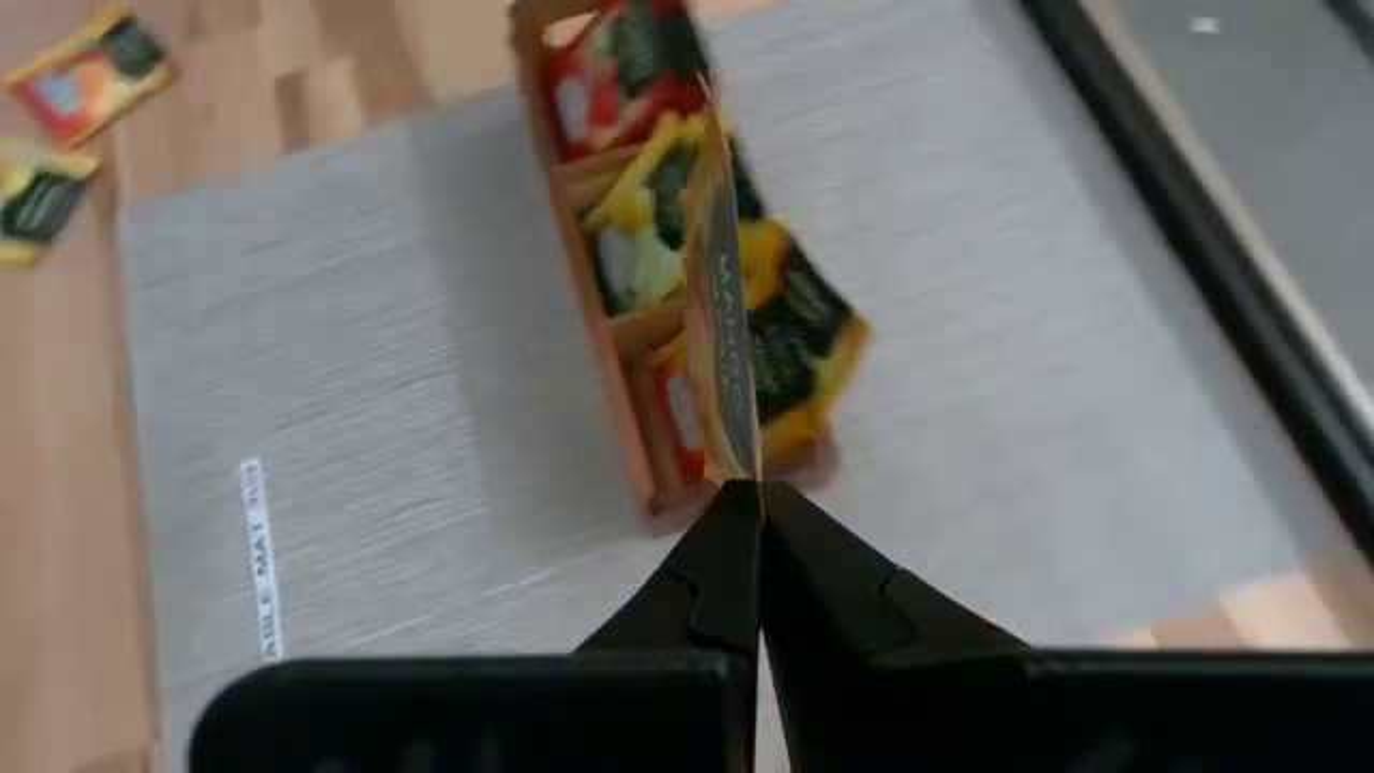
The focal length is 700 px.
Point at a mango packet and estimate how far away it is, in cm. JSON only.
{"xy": [108, 67], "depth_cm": 38.8}
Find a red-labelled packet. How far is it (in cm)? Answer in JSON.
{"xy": [623, 76], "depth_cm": 30.2}
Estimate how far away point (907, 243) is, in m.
0.34
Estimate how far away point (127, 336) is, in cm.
34.0
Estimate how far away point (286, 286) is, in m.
0.34
